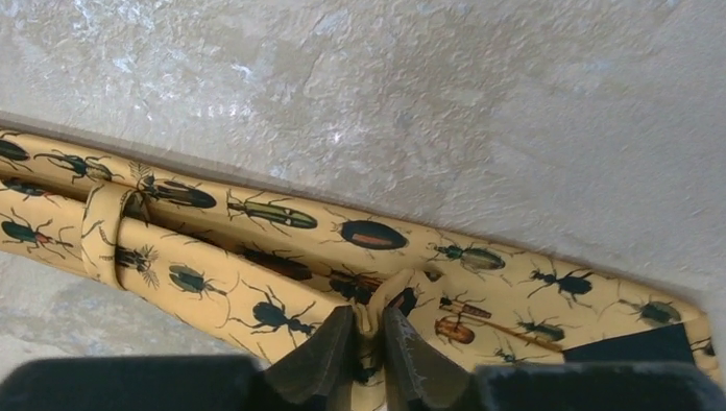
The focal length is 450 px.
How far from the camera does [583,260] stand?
0.534ft

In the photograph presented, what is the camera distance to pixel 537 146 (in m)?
0.14

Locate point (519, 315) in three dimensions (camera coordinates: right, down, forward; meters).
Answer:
(0.062, 0.043, 0.177)

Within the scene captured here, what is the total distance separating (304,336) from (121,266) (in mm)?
75

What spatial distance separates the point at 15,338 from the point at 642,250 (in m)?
0.29

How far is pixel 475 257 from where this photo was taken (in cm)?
16.6

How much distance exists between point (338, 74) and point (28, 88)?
0.11m

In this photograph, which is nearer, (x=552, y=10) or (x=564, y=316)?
(x=552, y=10)

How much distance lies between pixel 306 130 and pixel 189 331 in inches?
4.76

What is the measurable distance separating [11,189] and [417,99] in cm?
15.6

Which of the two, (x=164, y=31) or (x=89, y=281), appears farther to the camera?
(x=89, y=281)

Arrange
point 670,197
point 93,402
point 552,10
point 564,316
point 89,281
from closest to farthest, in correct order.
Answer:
1. point 93,402
2. point 552,10
3. point 670,197
4. point 564,316
5. point 89,281

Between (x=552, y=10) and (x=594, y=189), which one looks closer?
(x=552, y=10)

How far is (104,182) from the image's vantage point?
170mm

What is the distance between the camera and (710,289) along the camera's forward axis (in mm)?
161

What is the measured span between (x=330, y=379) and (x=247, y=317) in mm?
97

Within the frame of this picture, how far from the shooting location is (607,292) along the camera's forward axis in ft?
0.54

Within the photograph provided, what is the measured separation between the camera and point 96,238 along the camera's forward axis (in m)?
0.17

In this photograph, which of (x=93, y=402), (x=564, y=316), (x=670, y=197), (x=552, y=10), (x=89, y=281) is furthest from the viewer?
(x=89, y=281)

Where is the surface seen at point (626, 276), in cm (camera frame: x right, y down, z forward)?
(9.7, 2.6, 16.3)

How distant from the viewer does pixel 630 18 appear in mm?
121

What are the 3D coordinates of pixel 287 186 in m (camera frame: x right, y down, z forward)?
(-0.027, -0.007, 0.165)

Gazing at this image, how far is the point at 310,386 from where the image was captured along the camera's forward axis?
7.7 cm
